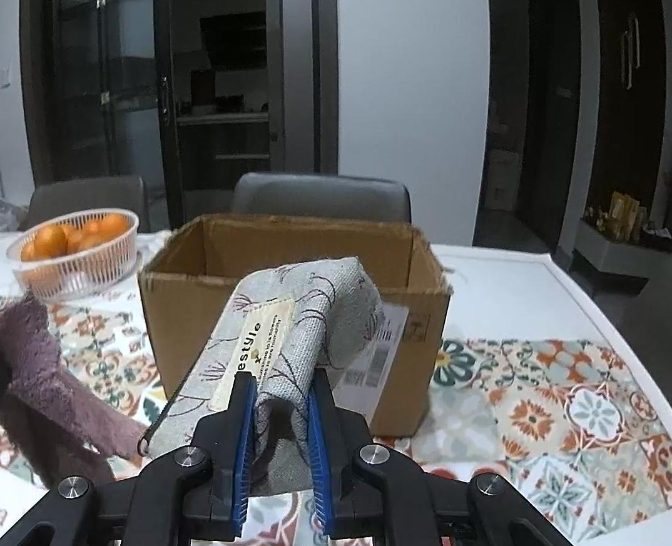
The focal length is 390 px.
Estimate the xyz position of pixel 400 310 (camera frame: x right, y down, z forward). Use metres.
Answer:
(0.045, 0.025, 0.261)

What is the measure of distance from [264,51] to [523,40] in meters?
2.396

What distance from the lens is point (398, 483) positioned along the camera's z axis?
69mm

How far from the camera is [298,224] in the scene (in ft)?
1.271

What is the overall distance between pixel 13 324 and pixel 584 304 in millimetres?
694

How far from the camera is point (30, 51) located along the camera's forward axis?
3.988 feet

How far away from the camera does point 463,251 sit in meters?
0.712

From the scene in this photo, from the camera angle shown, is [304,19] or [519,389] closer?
[519,389]

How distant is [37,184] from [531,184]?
3.625 m

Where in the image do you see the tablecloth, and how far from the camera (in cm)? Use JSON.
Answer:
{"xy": [555, 412], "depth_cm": 34.8}

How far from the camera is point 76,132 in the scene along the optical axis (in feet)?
4.992

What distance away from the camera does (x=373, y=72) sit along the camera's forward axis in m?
1.295

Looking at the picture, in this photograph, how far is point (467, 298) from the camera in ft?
1.828

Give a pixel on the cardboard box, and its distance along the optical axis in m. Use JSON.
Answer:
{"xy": [191, 308], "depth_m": 0.268}

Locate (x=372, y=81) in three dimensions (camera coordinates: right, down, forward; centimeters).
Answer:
(15.5, -70.7, 131.1)

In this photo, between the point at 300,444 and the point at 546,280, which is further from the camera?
the point at 546,280

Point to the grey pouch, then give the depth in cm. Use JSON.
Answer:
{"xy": [305, 343], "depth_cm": 11.3}

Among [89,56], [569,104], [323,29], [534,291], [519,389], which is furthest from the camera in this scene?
[569,104]

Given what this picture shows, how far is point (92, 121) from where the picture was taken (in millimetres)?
1498

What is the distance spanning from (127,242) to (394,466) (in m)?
0.603
